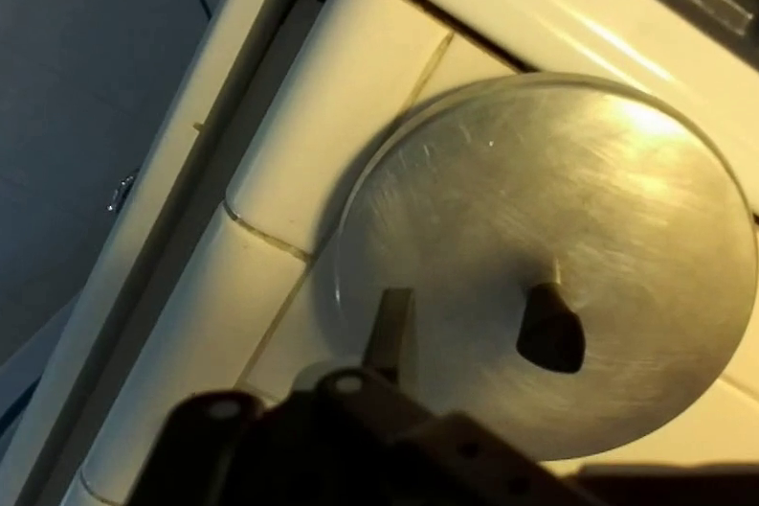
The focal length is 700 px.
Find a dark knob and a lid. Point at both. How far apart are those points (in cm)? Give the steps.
Dark knob: at (549, 336), depth: about 22.0 cm
Lid: at (545, 202), depth: about 24.0 cm
Difference in the image plane: about 4.3 cm
Depth difference = 24.0 - 22.0 = 2.0 cm
Straight-line distance = sqrt(difference in the image plane^2 + depth difference^2) = sqrt(4.3^2 + 2.0^2) = 4.7 cm
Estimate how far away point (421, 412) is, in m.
0.105
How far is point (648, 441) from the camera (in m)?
0.310
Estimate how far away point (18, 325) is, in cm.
140.2
